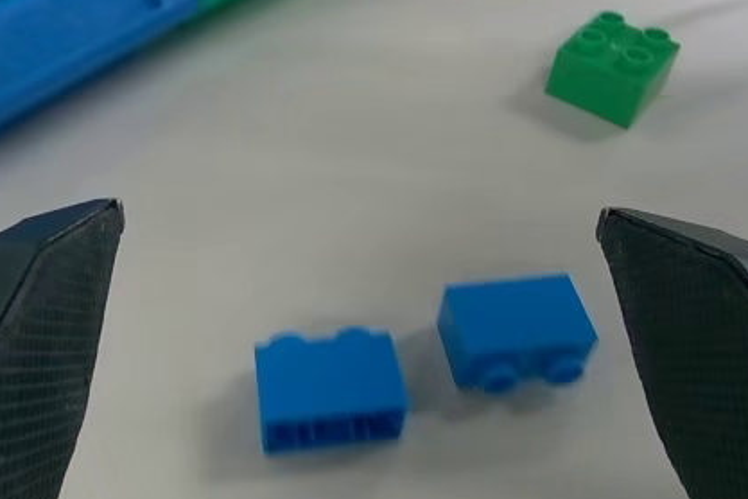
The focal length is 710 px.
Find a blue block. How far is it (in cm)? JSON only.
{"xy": [330, 392], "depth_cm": 15.0}
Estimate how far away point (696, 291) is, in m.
0.080
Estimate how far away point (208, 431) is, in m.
0.159
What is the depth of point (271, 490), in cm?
14.9
